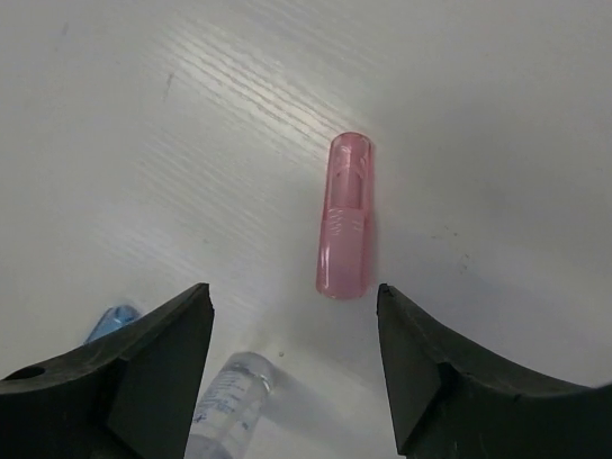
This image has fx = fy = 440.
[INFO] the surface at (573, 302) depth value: 9 inches.
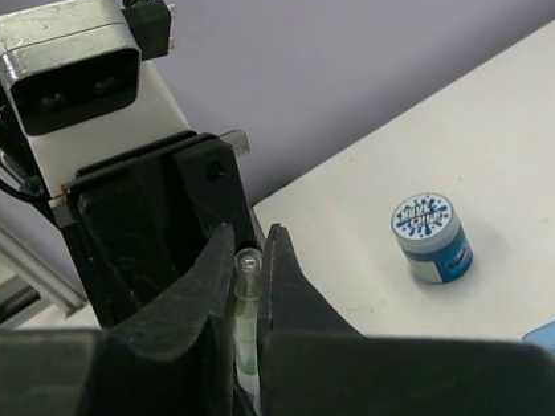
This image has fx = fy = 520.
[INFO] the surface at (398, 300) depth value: 21 inches.
